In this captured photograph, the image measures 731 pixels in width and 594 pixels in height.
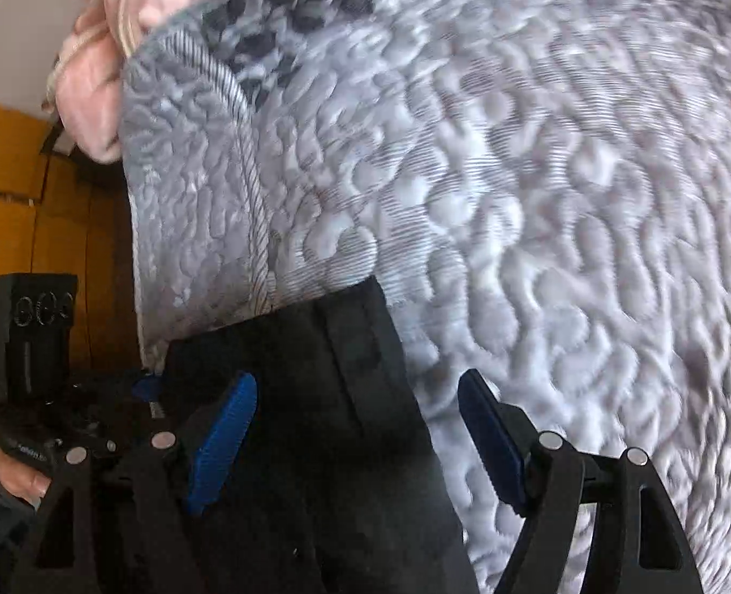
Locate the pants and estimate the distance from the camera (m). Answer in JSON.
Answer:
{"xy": [323, 423], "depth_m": 0.139}

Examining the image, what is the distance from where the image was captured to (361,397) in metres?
0.136

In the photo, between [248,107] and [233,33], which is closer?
[233,33]

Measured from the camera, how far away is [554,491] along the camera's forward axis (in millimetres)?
56

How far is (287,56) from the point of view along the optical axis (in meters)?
0.170

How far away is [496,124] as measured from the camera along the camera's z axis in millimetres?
123

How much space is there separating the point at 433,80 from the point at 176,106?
177 millimetres

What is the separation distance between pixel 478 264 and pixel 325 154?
3.62 inches

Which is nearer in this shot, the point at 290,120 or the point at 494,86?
the point at 494,86

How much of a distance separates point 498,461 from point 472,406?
0.084 ft

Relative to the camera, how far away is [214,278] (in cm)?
19.8

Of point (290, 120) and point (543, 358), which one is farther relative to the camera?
point (290, 120)

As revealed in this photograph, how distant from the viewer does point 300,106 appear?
0.533 ft

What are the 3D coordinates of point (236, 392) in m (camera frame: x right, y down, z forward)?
(-0.042, 0.031, 0.099)

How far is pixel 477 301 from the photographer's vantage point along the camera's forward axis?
0.128m

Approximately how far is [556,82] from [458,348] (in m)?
0.134

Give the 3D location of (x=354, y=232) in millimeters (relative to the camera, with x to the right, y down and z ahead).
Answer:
(-5, -29, 147)

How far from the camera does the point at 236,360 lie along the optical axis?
0.507 ft
